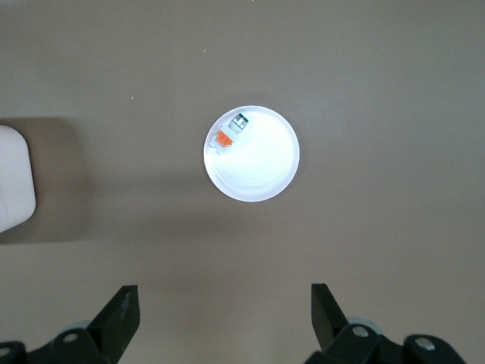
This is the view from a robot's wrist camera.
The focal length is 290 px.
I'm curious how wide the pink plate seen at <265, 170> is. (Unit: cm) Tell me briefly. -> 18.7 centimeters, roughly.
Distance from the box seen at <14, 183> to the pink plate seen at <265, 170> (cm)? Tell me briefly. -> approx 46.8 centimeters
